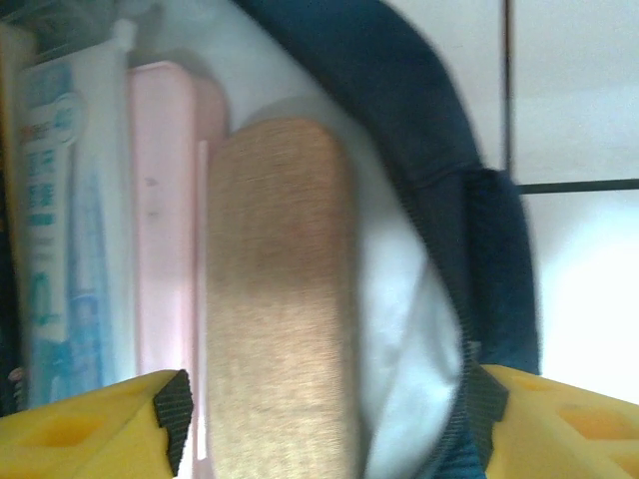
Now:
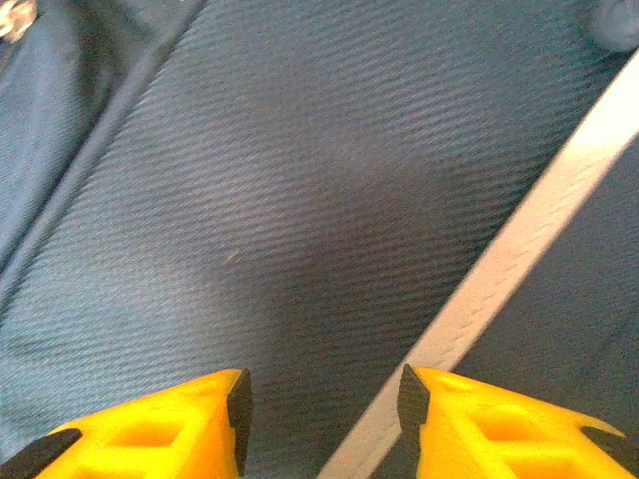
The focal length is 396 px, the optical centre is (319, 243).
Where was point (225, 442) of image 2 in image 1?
on the gripper
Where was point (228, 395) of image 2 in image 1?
on the gripper
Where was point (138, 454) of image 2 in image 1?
on the gripper
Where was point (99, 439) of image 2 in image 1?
on the gripper
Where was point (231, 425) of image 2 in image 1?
on the gripper
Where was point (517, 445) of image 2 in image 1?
on the gripper
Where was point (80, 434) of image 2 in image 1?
on the gripper
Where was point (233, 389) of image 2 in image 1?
on the gripper
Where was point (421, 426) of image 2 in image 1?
on the gripper
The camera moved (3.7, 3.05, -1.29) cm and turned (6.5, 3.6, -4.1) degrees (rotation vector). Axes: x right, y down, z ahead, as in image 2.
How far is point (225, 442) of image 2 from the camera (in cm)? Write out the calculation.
Same point in image 1: it moves with the camera, so can't triangulate
Depth ≈ 7.3 cm
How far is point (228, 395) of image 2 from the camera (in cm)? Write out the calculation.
Same point in image 1: it moves with the camera, so can't triangulate
Depth ≈ 7.6 cm
